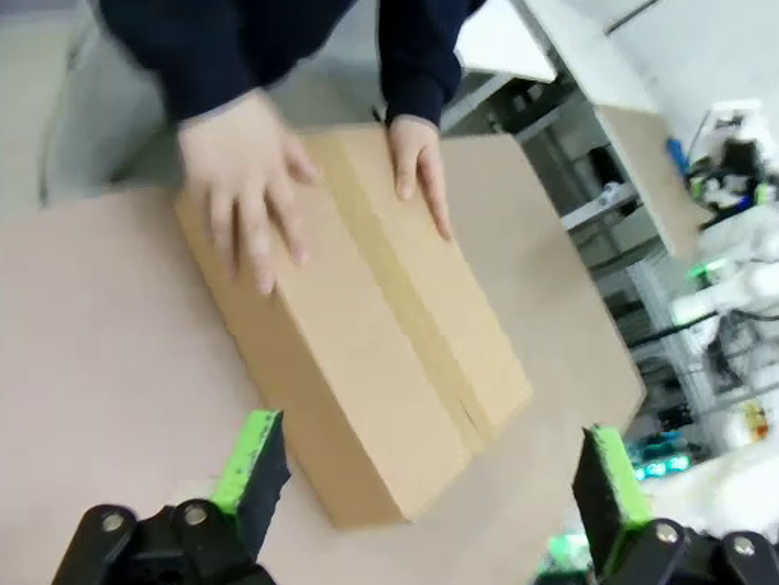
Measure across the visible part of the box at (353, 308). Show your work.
Physical size ~ 28.9 cm
Edge pixels: (297, 200), (446, 487)
Apparent size = sqrt((446 - 297)**2 + (487 - 200)**2) = 323 px
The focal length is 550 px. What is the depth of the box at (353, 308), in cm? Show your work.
Depth = focal length * physical size / apparent size = 550 * 28.9 / 323 = 49.2 cm
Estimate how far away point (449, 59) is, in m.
0.597
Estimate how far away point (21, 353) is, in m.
0.374
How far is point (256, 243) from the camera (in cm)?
42.9
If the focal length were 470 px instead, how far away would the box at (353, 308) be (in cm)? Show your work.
Depth = focal length * physical size / apparent size = 470 * 28.9 / 323 = 42.1 cm
